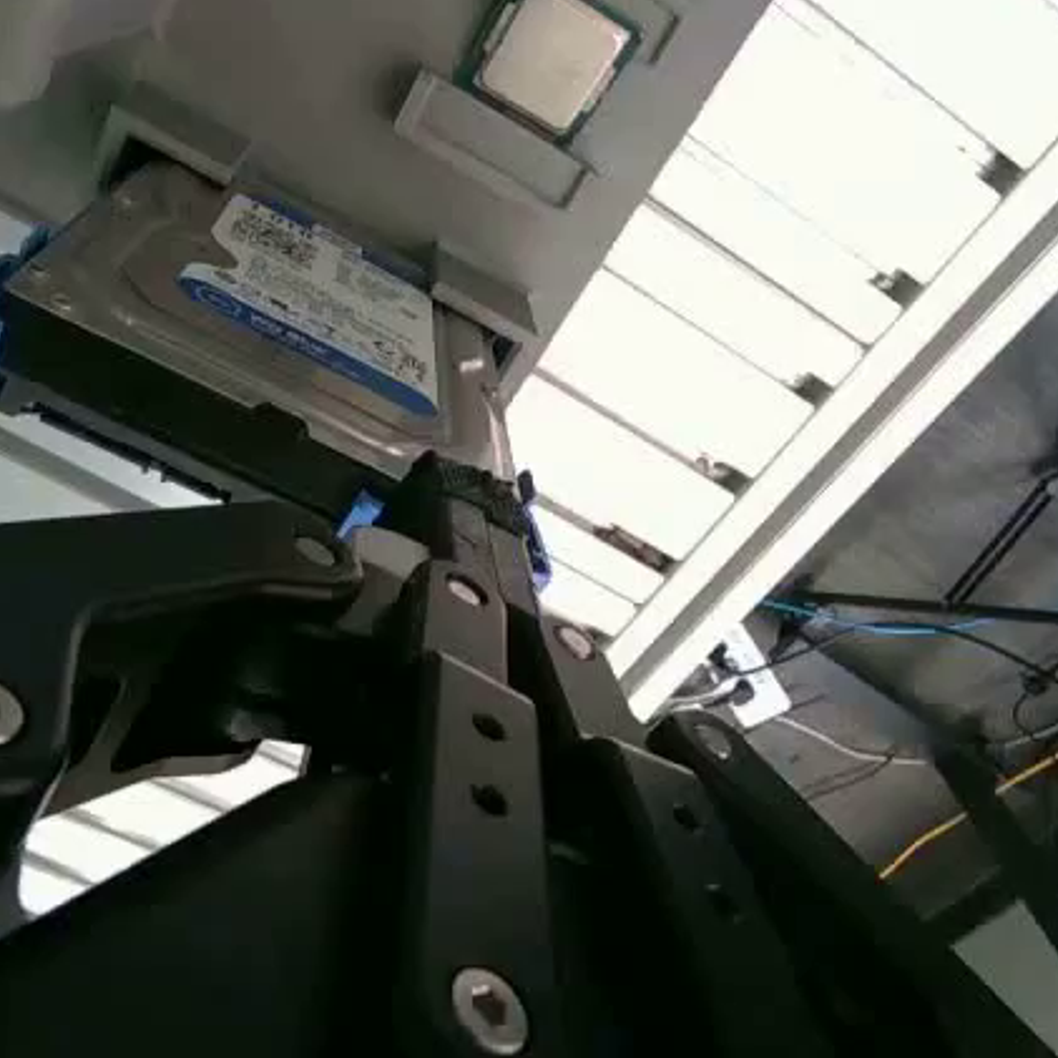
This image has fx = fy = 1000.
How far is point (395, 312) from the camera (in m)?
0.25
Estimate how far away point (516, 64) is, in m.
0.27
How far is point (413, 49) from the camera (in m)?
0.27
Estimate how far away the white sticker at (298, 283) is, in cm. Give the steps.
Real span ≈ 5.6 cm
Opposite edges: (218, 242), (435, 353)
Span in pixels = √((435 - 218)² + (353 - 242)²) = 244 px
Distance = focal length × real span / span in pixels = 1000 × 5.6 / 244 = 23.0 cm
